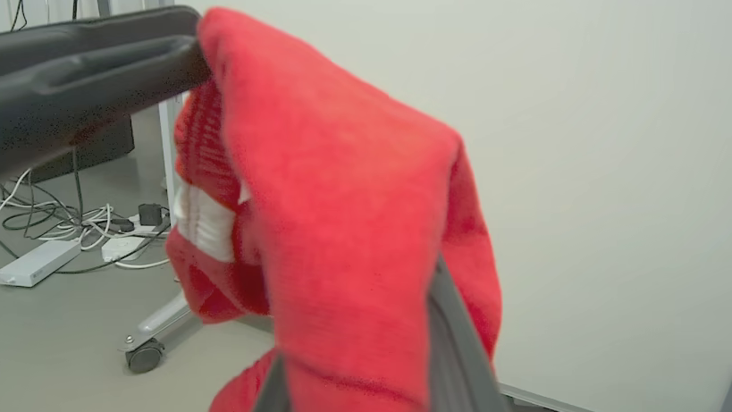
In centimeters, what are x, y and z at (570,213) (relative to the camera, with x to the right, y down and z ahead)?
(27.8, 1.0, 58.7)

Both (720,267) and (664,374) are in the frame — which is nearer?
(720,267)

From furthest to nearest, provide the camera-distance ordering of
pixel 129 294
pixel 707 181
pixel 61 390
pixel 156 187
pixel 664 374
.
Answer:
pixel 156 187, pixel 129 294, pixel 61 390, pixel 664 374, pixel 707 181

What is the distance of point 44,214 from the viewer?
144.5cm

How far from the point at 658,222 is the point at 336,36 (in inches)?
20.16

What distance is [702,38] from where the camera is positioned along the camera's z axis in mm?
458

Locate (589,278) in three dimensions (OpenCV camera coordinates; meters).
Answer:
(0.313, 0.102, 0.607)

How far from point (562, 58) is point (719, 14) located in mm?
168

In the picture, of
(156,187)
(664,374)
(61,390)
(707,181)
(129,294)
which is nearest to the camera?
(707,181)

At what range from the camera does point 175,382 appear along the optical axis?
820 millimetres

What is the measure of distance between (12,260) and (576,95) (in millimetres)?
1405

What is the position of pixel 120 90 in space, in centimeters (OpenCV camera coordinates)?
(-5.4, -2.6, 9.7)

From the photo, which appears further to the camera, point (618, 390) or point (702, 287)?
point (618, 390)

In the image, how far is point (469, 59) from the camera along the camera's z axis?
574 mm

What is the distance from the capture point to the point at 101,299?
3.427 feet

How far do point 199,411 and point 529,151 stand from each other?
2.218ft

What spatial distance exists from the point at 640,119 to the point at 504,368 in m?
0.43

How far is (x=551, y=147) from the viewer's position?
568 millimetres

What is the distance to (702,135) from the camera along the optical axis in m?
0.49

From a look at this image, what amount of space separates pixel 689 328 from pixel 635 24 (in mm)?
408

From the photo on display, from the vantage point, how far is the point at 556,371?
0.68 meters

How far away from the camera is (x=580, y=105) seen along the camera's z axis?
53.6cm

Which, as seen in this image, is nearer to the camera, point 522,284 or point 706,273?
point 706,273
